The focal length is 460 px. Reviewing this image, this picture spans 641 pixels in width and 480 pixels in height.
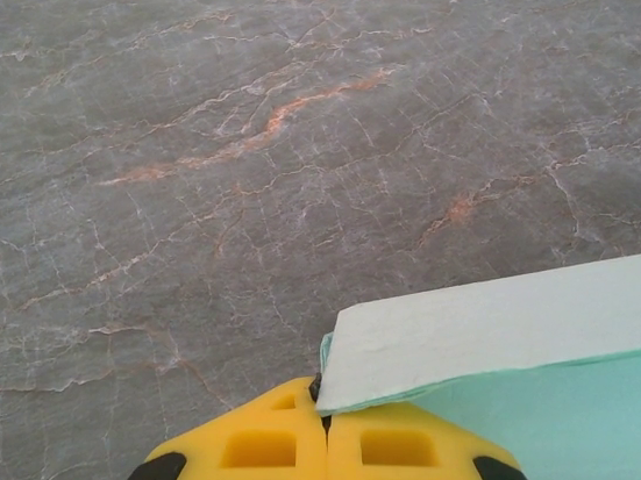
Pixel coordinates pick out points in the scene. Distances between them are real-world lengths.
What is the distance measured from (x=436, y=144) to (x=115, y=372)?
0.199 m

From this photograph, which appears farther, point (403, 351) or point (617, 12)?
point (617, 12)

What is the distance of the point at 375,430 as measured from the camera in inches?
2.79

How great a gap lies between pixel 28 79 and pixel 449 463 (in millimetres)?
305

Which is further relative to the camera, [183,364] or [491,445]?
[183,364]

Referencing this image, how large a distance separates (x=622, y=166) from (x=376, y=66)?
15.5cm

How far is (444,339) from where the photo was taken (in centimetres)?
9.3

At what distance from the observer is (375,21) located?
306 mm

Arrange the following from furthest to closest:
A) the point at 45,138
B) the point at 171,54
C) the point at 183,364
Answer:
the point at 171,54 → the point at 45,138 → the point at 183,364

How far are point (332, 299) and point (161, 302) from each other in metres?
0.077

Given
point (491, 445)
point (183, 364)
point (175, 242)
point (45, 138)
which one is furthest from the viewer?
point (45, 138)

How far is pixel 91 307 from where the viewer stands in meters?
0.204

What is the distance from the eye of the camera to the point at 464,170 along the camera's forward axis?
0.251 m

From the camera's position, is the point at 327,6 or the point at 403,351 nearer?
the point at 403,351

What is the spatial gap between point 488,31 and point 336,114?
5.18 inches

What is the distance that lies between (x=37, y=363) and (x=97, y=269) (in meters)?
0.046

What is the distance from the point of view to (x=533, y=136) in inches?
10.43

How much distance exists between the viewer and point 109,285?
0.687 feet

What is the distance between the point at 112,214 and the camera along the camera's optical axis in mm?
227

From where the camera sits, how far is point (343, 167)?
0.810 ft

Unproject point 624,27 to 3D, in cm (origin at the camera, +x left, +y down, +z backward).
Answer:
(-21.4, -15.0, -31.7)

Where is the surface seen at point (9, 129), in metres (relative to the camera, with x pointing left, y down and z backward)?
(0.170, -0.060, -0.248)

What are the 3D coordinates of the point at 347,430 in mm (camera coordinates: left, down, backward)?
(-4, 29, -71)
